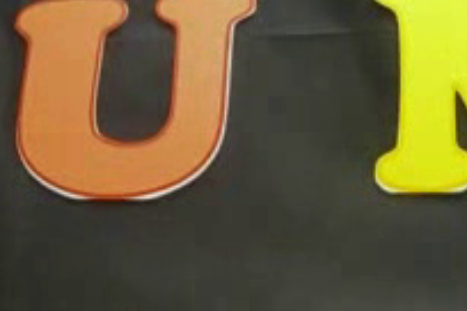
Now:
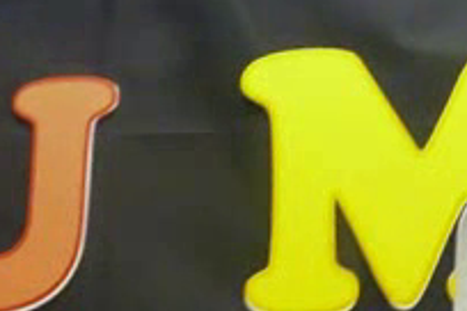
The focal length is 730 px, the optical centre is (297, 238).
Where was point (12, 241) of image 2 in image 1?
[154, 129]
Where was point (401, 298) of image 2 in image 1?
out of view
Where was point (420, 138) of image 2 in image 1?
out of view
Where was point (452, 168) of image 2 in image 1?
out of view
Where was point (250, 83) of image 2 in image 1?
out of view
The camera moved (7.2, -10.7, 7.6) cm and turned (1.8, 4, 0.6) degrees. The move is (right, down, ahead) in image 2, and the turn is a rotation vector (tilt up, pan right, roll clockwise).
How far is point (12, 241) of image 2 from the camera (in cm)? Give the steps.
Same point in image 1: (154, 129)
Lens distortion: too large to triangulate
Estimated depth: about 67.1 cm
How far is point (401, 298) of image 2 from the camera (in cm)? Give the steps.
Same point in image 1: out of view, so can't triangulate
Estimated depth: about 64.2 cm
